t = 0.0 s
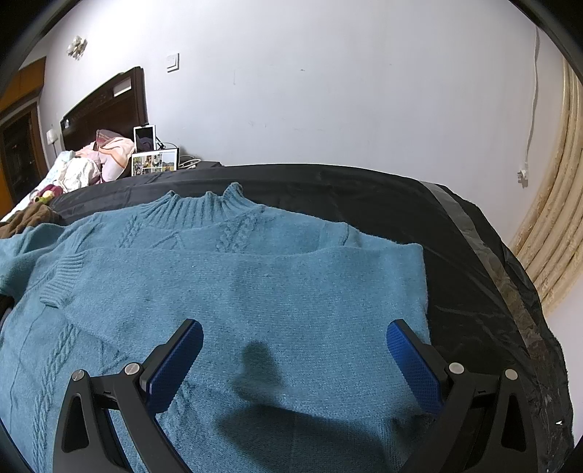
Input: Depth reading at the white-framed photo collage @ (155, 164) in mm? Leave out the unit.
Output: 706
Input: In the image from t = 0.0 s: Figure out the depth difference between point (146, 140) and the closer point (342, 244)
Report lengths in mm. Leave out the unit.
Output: 542
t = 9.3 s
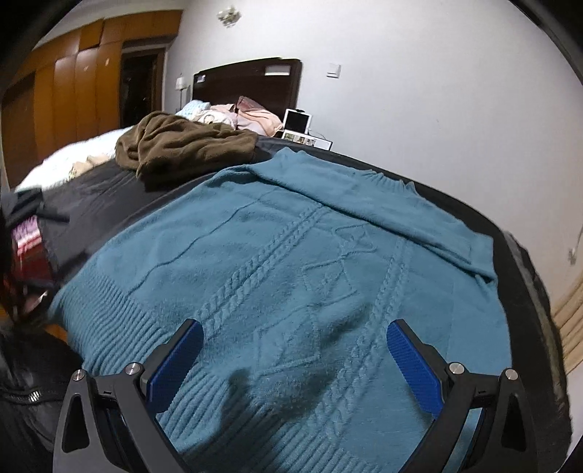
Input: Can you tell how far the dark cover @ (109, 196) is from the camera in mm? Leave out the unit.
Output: 291
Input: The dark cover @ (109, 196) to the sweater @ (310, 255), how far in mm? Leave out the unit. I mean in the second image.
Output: 372
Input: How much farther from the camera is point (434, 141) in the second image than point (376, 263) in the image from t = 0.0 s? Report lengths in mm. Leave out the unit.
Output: 602
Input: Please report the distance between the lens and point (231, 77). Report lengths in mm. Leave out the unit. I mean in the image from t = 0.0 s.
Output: 655
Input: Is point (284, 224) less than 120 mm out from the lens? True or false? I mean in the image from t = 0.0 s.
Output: False.
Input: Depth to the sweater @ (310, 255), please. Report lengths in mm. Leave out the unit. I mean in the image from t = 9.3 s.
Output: 235
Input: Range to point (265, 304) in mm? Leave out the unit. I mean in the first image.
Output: 154
